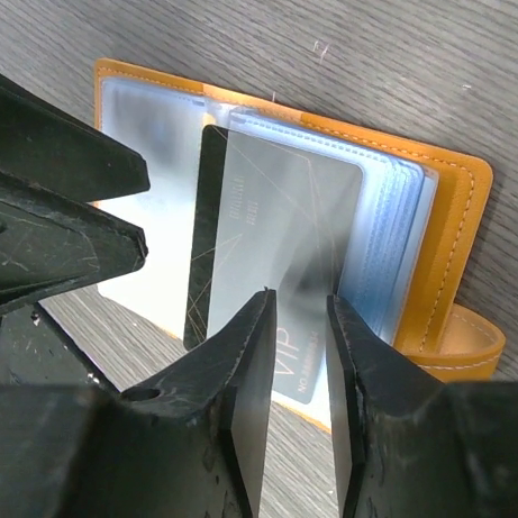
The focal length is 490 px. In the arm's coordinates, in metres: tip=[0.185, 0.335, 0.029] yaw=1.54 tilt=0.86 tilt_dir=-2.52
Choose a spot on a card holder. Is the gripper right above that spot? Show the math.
Card holder: at (451, 341)
Where the gripper would land: (302, 302)
Error right in the picture ~ 0.045 m
Error up in the picture ~ -0.004 m
Picture right, in the arm's axes = (cos(yaw), sin(yaw)) = (cos(1.54), sin(1.54)) = (0.031, 1.000)
Picture up, in the arm's axes = (-sin(yaw), cos(yaw)) = (-1.000, 0.031)
Move = error right * picture right + error up * picture up = 0.045 * (0.031, 1.000) + (-0.004) * (-1.000, 0.031) = (0.005, 0.045) m
New position = tip + move = (0.185, 0.335) + (0.005, 0.045) = (0.190, 0.380) m
Distance to move = sqrt(0.005**2 + 0.045**2) = 0.045 m
Lined up (within 0.02 m)? 0.045 >= 0.02, so no
